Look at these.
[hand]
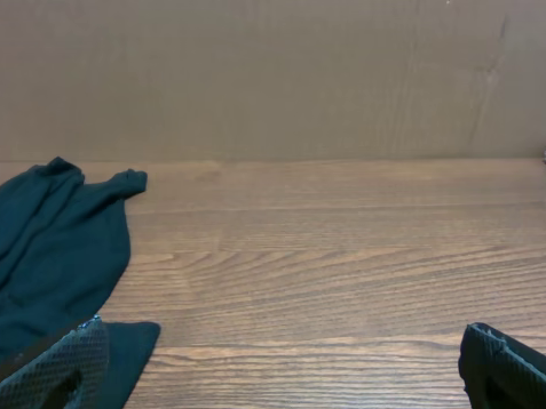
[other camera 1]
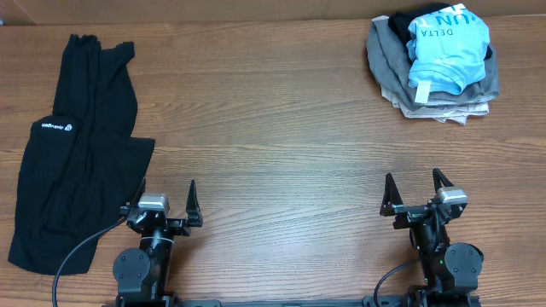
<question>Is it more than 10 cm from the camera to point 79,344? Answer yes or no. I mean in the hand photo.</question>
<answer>No.</answer>
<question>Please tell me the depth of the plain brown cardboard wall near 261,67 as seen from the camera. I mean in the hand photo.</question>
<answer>~53.9 cm.</answer>
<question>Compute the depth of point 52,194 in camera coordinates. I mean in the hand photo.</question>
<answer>~49.2 cm.</answer>
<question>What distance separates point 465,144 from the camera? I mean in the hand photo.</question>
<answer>~62.6 cm.</answer>
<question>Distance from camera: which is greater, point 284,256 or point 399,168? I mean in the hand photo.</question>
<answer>Point 399,168.</answer>
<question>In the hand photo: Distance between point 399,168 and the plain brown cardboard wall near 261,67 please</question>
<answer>~26.8 cm.</answer>
